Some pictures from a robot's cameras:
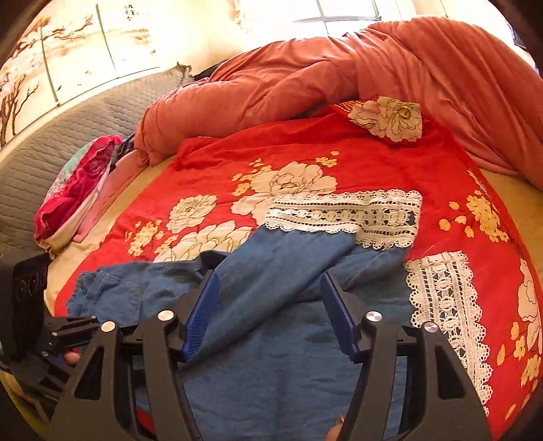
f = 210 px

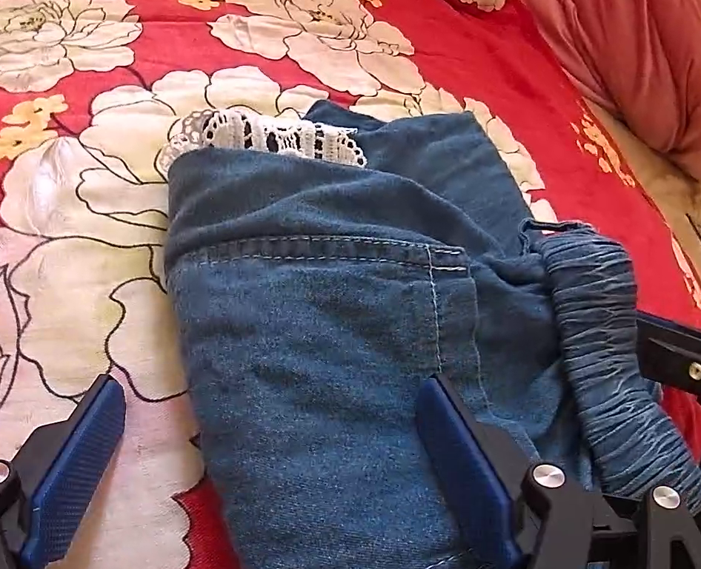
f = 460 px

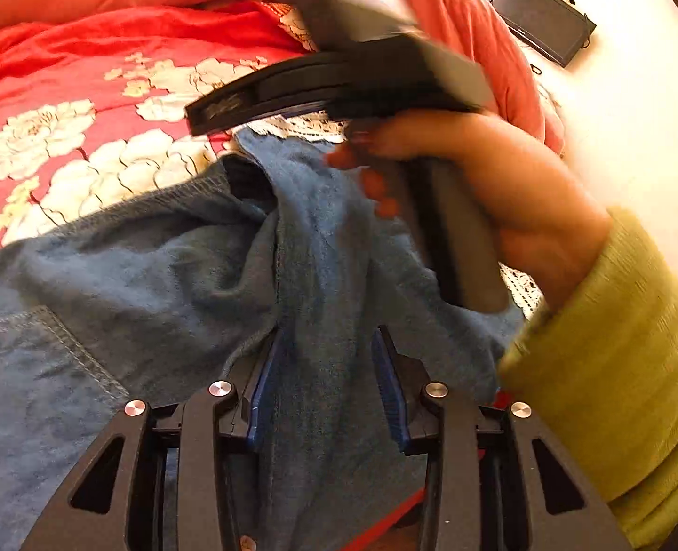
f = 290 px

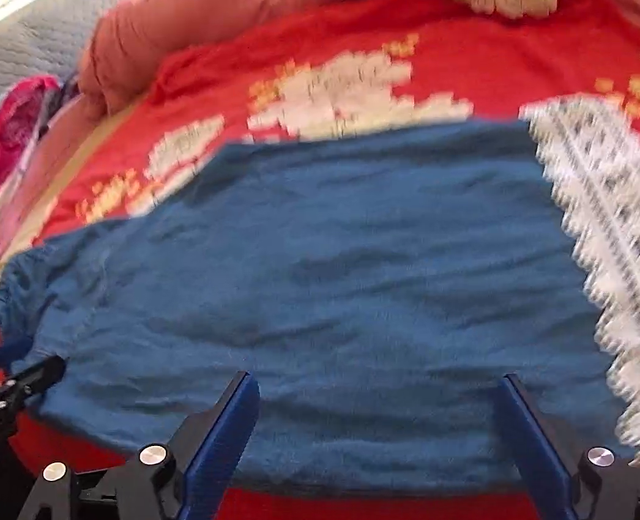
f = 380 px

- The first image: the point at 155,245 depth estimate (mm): 336
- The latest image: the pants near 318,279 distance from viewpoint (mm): 173
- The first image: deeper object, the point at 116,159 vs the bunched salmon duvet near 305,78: point at 116,159
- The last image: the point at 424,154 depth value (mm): 218
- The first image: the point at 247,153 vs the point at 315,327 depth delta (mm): 344
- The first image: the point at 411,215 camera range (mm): 169
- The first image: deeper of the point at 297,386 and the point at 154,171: point at 154,171
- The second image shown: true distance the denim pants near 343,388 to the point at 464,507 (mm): 41
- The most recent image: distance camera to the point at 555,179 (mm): 161
